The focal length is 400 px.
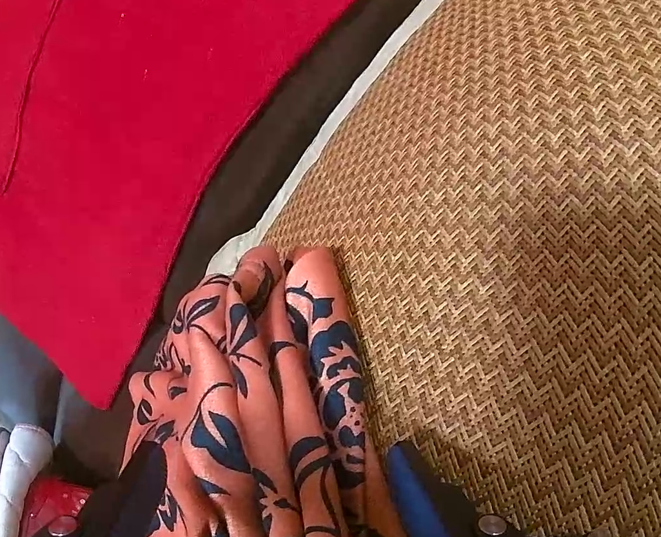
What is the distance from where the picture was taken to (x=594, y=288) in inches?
3.99

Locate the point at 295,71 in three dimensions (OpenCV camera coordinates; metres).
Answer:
(-0.025, -0.183, 0.333)

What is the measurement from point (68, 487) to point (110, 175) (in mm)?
647

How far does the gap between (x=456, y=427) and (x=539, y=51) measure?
0.543 feet

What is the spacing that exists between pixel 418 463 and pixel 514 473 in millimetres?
31

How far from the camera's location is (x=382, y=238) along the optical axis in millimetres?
196

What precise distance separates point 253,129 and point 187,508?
330mm

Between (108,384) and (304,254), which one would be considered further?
(108,384)

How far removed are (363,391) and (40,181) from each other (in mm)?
490

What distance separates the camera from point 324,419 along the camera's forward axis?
14.5cm

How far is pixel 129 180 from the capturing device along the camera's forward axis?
387mm

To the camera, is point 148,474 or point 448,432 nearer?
point 148,474

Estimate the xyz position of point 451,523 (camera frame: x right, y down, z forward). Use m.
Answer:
(0.029, 0.055, 0.072)

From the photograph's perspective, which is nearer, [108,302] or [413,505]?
[413,505]

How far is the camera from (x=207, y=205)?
400 millimetres

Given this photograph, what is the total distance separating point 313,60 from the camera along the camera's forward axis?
1.074ft

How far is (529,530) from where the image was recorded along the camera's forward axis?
0.084 m

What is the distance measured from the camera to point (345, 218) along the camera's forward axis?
0.763 feet

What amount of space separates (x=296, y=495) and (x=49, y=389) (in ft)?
2.490

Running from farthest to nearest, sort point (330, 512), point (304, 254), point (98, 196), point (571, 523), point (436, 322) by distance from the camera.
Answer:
point (98, 196) > point (304, 254) > point (436, 322) > point (330, 512) > point (571, 523)

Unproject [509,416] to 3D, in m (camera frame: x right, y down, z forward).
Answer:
(0.057, 0.043, 0.108)

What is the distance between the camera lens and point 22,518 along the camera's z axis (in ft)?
1.509

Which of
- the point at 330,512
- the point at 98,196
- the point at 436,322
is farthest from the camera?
the point at 98,196
